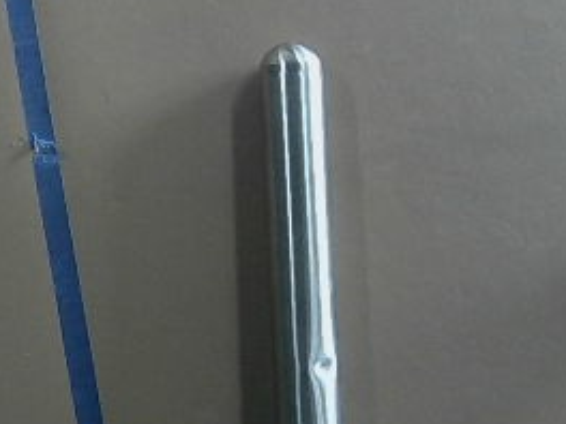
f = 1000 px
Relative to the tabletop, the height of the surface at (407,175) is 0.0 centimetres.
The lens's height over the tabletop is 38.3 centimetres.
